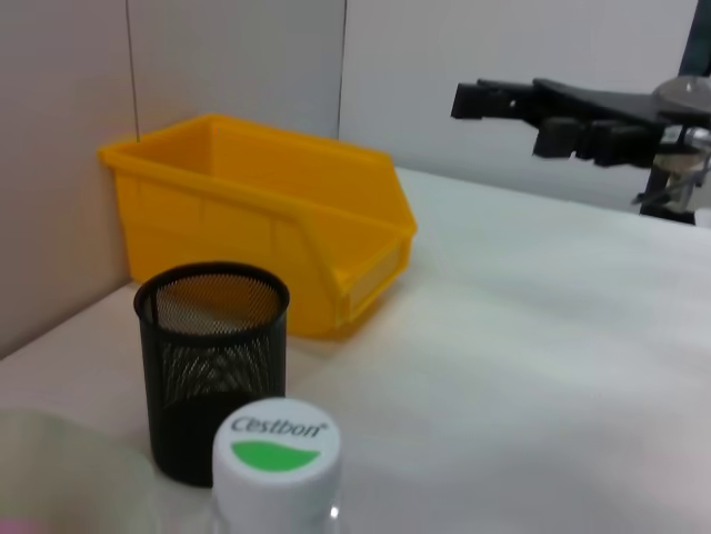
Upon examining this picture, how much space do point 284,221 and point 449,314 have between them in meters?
0.18

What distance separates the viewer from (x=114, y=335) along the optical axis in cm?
51.5

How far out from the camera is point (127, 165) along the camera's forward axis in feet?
1.68

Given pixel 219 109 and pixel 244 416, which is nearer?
pixel 244 416

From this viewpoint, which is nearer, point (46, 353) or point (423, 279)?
point (46, 353)

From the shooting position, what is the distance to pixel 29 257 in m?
0.49

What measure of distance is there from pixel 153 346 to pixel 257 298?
0.07 m

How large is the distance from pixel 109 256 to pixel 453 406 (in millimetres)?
304

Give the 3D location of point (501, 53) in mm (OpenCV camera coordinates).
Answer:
(184, -260, 819)

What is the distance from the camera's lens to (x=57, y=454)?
336 mm

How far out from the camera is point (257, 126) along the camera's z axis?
60.6cm

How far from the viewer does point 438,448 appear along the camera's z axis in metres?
0.42

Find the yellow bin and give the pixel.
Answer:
(268, 223)

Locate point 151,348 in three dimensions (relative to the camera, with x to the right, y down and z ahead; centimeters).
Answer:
(-10.1, 4.0, 34.8)

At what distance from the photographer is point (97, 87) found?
50.6cm

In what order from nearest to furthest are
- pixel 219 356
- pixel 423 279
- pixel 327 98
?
pixel 219 356 < pixel 423 279 < pixel 327 98

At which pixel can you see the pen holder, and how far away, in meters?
[212, 356], 0.339 meters

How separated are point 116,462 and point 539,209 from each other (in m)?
0.59

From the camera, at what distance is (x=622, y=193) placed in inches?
32.81
